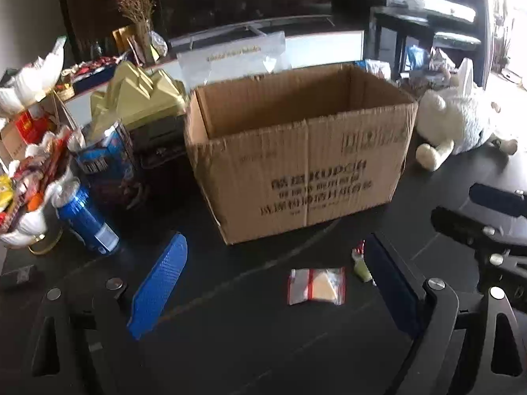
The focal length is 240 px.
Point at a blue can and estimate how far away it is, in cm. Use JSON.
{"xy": [84, 220], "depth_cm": 23.1}
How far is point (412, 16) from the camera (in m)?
1.312
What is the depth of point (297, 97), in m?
0.336
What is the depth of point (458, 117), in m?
0.331
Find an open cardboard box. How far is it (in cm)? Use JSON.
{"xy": [302, 156], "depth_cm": 21.9}
